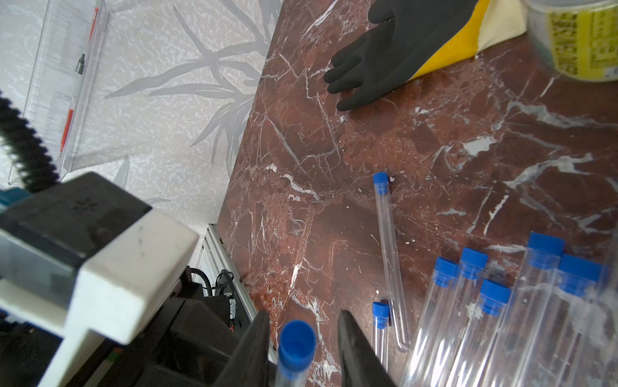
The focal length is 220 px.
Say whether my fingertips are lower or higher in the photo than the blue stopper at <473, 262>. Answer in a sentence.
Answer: The fingertips are lower in the photo.
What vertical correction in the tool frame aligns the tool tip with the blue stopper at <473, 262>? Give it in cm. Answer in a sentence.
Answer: The up/down move of the end effector in its own frame that lines it up with the blue stopper at <473, 262> is 2.7 centimeters down.
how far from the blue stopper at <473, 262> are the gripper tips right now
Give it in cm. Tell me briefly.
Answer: About 14.5 centimeters straight-line.
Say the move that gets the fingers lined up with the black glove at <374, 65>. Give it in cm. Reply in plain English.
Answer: 8.3 centimeters to the right and 10.1 centimeters up, then it's aligned.
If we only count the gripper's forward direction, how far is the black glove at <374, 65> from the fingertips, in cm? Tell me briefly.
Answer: Roughly 22.9 centimeters ahead of the tips.
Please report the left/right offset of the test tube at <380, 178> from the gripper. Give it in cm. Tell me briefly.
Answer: 8.5 centimeters to the right, roughly.
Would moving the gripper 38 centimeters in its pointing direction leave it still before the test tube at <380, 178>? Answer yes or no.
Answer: no
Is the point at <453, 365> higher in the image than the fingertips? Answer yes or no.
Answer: No.
